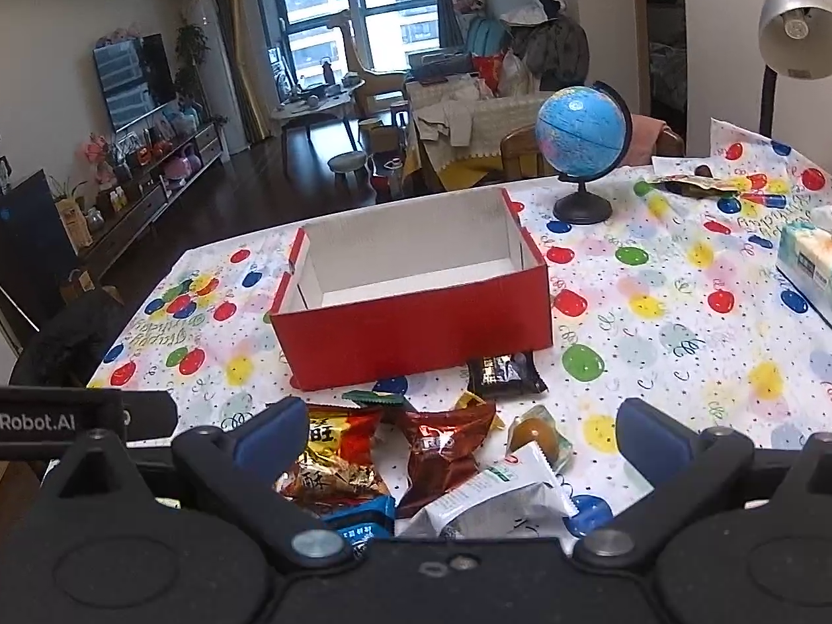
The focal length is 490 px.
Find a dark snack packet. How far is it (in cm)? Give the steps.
Pixel: (499, 374)
Edge pixels: (469, 381), (537, 371)
Size in the image = √((537 - 469)² + (381 - 371)²) = 69 px
True size ≈ 6.5 cm
Depth = focal length · true size / size in the image = 490 · 6.5 / 69 = 46.2 cm
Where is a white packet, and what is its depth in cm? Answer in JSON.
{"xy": [517, 488], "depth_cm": 32.1}
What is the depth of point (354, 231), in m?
0.630
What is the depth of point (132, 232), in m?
2.603
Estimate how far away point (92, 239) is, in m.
2.194
